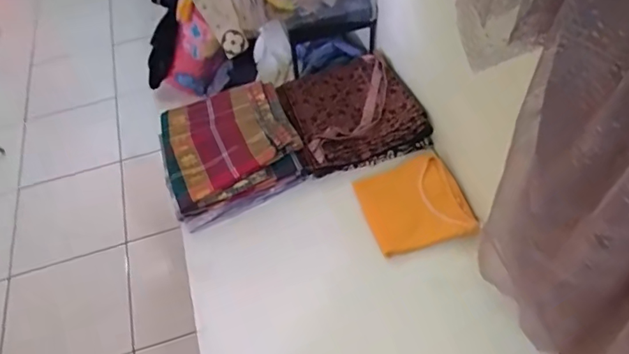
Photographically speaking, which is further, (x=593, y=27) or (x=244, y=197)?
(x=244, y=197)

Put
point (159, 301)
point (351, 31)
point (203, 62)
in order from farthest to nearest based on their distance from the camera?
point (203, 62) → point (159, 301) → point (351, 31)

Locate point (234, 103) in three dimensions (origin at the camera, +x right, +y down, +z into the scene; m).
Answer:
(-0.156, -0.144, 0.967)

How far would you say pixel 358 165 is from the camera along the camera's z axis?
94.0cm

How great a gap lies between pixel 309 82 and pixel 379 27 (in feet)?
0.613

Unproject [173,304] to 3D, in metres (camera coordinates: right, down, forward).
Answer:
(-0.472, 0.425, 1.657)

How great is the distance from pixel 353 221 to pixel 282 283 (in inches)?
6.59

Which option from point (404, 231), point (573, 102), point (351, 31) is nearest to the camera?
point (573, 102)

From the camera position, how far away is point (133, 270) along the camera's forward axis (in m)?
1.804

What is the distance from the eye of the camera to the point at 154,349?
1.581 meters

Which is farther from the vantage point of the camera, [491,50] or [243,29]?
[243,29]

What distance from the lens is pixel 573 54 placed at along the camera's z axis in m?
0.428

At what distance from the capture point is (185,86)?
2313mm

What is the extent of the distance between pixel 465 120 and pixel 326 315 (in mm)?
434

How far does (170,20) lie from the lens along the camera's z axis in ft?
6.890

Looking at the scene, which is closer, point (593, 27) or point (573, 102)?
point (593, 27)

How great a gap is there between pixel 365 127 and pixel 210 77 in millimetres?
1374

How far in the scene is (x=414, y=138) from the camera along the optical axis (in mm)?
935

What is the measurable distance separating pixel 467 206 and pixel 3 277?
5.430ft

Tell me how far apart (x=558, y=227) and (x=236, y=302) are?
1.822ft

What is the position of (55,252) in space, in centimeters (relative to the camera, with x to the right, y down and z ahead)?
(-94.4, 27.3, 180.8)

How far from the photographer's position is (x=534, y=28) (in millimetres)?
480

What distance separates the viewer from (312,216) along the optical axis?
34.90 inches
